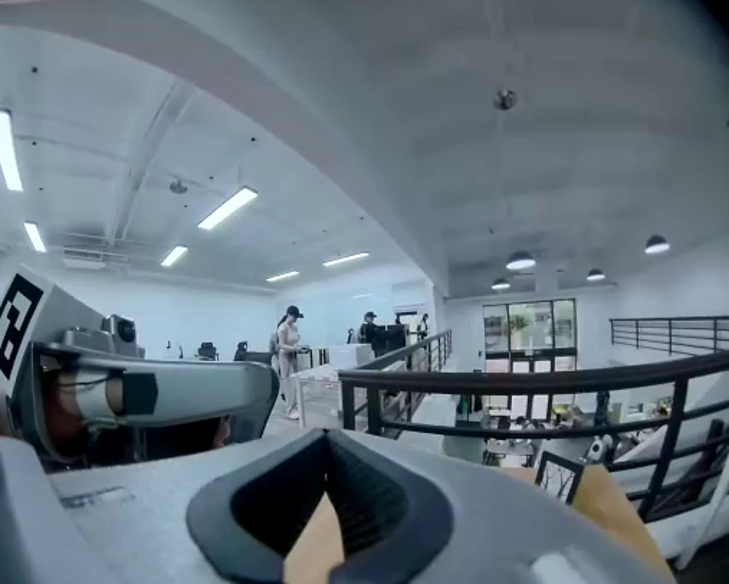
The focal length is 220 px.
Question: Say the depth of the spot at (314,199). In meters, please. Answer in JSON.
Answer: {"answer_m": 3.73}

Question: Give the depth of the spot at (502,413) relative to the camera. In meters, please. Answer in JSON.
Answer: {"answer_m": 5.95}

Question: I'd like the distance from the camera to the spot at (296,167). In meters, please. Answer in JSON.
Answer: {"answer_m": 2.88}

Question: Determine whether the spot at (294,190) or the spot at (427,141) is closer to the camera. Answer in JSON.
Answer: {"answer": "spot at (427,141)"}

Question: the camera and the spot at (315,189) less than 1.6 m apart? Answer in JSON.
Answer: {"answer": false}

